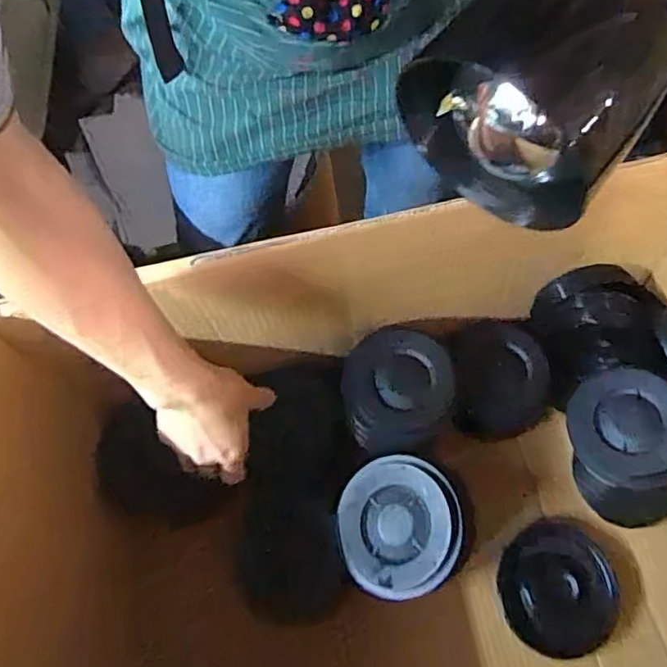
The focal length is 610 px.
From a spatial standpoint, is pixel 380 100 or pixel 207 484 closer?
pixel 380 100

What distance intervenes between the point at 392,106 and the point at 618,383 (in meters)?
0.375

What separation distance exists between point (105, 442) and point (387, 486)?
0.299 meters

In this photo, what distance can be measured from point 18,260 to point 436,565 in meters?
0.439

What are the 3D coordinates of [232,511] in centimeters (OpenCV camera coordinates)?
(-10.9, 19.4, 73.4)

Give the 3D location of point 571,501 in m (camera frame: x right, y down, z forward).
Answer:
(0.277, 0.191, 0.713)

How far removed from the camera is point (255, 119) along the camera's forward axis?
0.564 meters

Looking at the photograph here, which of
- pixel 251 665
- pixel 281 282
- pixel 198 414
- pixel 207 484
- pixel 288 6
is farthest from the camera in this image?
pixel 207 484

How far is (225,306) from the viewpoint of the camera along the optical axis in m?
0.584

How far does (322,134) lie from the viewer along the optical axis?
22.69 inches

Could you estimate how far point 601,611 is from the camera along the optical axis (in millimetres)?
663

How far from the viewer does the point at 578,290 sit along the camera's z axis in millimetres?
684

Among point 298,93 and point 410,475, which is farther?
point 410,475

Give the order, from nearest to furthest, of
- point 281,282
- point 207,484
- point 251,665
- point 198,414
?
point 198,414, point 281,282, point 251,665, point 207,484

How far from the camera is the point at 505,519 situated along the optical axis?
726 millimetres

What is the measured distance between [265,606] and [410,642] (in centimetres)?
15.8

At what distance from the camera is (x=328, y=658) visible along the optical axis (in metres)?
0.688

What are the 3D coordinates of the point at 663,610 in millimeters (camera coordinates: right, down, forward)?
(361, 296, 677)

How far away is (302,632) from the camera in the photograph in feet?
2.292

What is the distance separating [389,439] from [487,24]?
0.430 meters

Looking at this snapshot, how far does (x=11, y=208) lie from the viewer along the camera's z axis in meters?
0.327

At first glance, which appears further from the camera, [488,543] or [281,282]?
[488,543]

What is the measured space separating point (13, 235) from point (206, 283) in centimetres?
22.3
